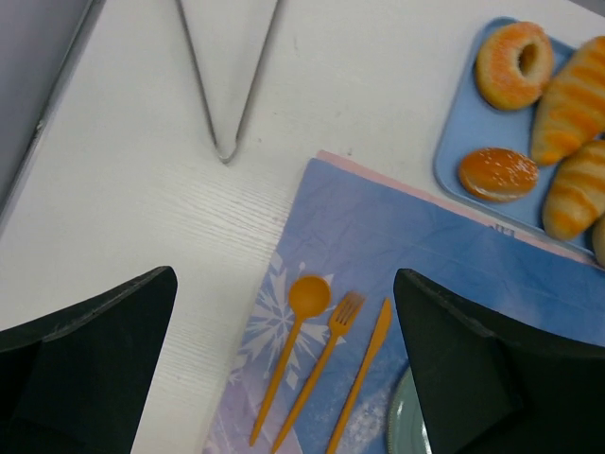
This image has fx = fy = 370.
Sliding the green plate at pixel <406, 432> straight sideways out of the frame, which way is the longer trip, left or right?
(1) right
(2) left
(2) left
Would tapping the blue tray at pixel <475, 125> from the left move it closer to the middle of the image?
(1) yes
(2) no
(2) no
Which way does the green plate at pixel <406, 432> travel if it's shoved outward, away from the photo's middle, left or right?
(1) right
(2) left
(1) right
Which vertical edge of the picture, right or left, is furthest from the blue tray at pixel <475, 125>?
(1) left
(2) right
(1) left
